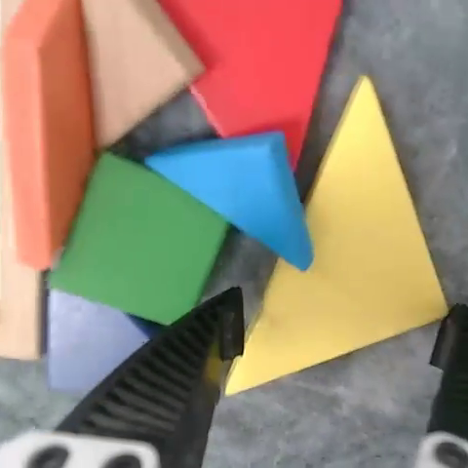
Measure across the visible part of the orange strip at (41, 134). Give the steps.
Actual span ≈ 2.0 cm
Edge pixels: (4, 137), (94, 130)
Apparent span = √((94 - 4)² + (137 - 130)²) = 90 px
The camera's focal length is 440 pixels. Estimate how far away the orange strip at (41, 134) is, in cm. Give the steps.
Distance = focal length · actual span / apparent span = 440 · 2.0 / 90 = 9.8 cm
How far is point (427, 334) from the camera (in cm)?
13.2
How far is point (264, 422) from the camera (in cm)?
14.4
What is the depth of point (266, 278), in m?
0.13
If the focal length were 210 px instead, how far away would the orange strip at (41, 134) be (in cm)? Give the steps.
Distance = focal length · actual span / apparent span = 210 · 2.0 / 90 = 4.7 cm
